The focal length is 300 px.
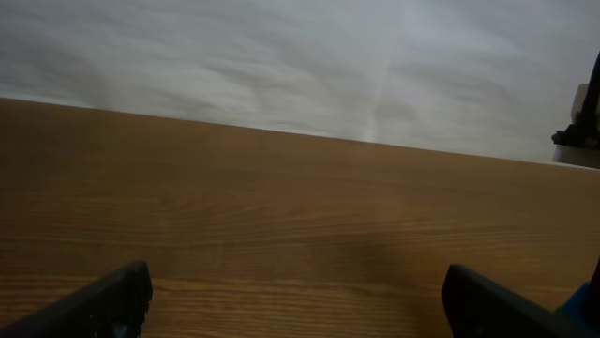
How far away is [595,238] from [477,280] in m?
0.602

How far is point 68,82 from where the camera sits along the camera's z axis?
1.803ft

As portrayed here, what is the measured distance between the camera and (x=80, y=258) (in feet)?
0.960

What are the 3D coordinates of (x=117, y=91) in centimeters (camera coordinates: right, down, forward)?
(-33.1, -14.7, 56.8)

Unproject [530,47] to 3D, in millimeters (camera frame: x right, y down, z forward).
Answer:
(476, -245, 605)

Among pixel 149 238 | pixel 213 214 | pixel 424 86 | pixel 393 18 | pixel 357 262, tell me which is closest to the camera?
pixel 149 238

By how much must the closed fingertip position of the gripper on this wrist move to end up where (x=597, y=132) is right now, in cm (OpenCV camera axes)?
(18.9, -5.9, 9.1)

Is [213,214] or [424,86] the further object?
[424,86]

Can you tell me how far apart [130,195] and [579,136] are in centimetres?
43.9

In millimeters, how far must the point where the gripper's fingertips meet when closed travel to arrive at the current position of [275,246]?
262

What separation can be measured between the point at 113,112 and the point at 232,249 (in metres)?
0.426

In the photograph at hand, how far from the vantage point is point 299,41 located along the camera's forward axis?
0.557 m

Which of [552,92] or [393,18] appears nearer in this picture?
[393,18]

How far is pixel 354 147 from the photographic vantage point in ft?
2.088

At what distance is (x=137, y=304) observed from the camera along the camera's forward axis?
0.300 ft

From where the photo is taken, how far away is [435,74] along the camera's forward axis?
615mm

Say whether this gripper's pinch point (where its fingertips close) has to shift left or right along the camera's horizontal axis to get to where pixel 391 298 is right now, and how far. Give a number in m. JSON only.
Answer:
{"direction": "right", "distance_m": 0.102}

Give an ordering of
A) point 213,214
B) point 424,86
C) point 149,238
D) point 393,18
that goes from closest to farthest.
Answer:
point 149,238 → point 213,214 → point 393,18 → point 424,86

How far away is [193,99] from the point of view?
594 millimetres

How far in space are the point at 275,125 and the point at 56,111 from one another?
40.4 cm

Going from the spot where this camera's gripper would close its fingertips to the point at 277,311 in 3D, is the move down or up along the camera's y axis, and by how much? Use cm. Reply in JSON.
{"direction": "down", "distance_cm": 9.5}

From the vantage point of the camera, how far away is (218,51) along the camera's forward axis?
55.3 centimetres

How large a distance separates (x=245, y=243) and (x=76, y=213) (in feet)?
0.637

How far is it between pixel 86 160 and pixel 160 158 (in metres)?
0.099

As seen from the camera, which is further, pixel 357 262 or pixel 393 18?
pixel 393 18

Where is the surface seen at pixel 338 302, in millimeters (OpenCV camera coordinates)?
(45, 132, 300)

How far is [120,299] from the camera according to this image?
83 millimetres
